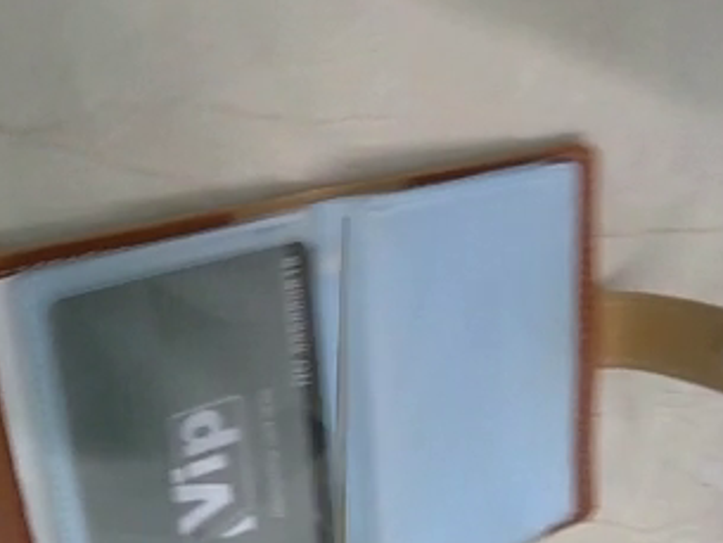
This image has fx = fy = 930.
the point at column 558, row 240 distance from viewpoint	22.5 cm
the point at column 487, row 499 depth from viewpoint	22.6 cm
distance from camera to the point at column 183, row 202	17.8 cm
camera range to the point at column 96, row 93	16.5 cm
